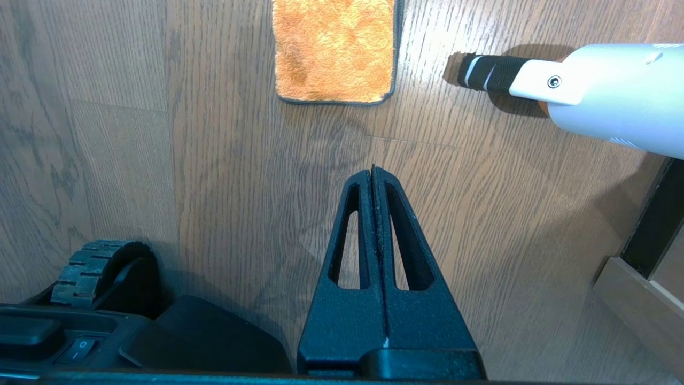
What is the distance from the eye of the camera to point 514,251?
46.4 cm

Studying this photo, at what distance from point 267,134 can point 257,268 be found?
0.653 ft

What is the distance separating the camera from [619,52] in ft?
0.82

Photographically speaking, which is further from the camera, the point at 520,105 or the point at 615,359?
the point at 615,359

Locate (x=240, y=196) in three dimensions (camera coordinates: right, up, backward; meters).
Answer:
(-0.136, -0.001, -0.460)

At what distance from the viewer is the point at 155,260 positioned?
50.7 cm

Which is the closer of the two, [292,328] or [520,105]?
[520,105]

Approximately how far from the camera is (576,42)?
1.194ft

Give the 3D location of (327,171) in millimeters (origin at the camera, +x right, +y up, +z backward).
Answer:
(-18, 30, -437)

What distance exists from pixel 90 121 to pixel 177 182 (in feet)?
0.42

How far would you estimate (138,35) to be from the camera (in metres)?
0.39

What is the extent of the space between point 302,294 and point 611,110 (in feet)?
1.39

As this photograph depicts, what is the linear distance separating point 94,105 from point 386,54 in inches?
14.28

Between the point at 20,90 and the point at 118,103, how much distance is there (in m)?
0.12

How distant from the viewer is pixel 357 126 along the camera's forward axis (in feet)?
1.36

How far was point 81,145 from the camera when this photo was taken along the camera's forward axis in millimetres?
448

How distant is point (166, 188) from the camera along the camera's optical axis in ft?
1.52

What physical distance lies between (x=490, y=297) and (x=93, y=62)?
1.973 feet

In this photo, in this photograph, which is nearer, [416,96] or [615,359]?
[416,96]

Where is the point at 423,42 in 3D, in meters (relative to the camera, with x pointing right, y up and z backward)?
(0.089, 0.167, -0.374)

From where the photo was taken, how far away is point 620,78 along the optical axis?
0.24 meters
